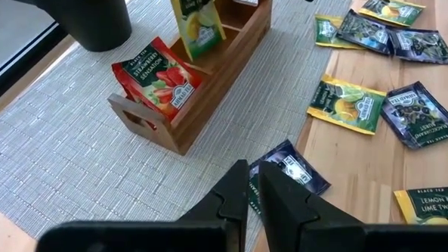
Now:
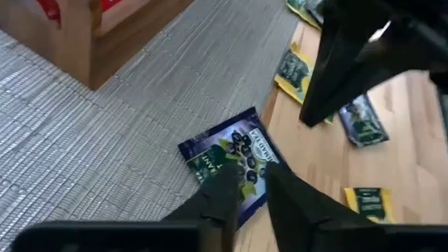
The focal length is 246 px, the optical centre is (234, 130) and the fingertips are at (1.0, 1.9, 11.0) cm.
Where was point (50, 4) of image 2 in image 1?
[152, 125]
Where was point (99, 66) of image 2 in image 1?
[180, 144]
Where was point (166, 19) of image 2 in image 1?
[217, 100]
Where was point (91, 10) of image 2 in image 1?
[164, 124]
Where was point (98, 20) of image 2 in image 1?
[169, 126]
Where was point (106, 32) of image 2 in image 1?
[175, 128]
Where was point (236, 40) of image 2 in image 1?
[272, 92]
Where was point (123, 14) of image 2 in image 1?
[181, 116]
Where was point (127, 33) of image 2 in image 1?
[188, 123]
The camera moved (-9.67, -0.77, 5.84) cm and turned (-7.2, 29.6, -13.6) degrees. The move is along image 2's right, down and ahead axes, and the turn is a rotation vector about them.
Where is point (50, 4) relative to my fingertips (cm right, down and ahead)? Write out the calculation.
Same point in image 1: (152, 125)
Lens distortion: small
Without the rotation = (152, 125) rotated by (7.2, -29.6, 13.6) degrees = (-32, 37)
Disparity in x = -32 − 50 = -82 px
Pixels from centre = -32 − 234 = -266 px
Depth = (focal length × move right − pixels from centre × move ahead) / disparity = (246 × (-9.67) − (-266) × 5.84) / (-82) = (-2378.82 − (-1553.44)) / (-82) = -825.38 / (-82) = 10.1 cm
Right of the camera = (x − centre x) × depth / focal length = (50 − 234) × 10.1 / 246 = -7.6 cm
Down from the camera = (y − centre y) × depth / focal length = (4 − 130) × 10.1 / 246 = -5.2 cm
From the fingertips = (right, down, depth) − fingertips = (-7.6, -5.2, 10.1) − (1.0, 1.9, 11.0) = (-8.6, -7.1, -0.9) cm
Between the fingers? no
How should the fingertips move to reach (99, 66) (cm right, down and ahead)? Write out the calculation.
Same point in image 1: (180, 144)
Lens distortion: small
Without the rotation = (180, 144) rotated by (7.2, -29.6, 13.6) degrees = (15, 76)
Disparity in x = 15 − 99 = -84 px
Pixels from centre = 15 − 234 = -219 px
Depth = (focal length × move right − pixels from centre × move ahead) / disparity = (246 × (-9.67) − (-219) × 5.84) / (-84) = (-2378.82 − (-1278.96)) / (-84) = -1099.86 / (-84) = 13.1 cm
Right of the camera = (x − centre x) × depth / focal length = (99 − 234) × 13.1 / 246 = -7.2 cm
Down from the camera = (y − centre y) × depth / focal length = (66 − 130) × 13.1 / 246 = -3.4 cm
From the fingertips = (right, down, depth) − fingertips = (-7.2, -3.4, 13.1) − (1.0, 1.9, 11.0) = (-8.2, -5.3, 2.1) cm
Between the fingers? no
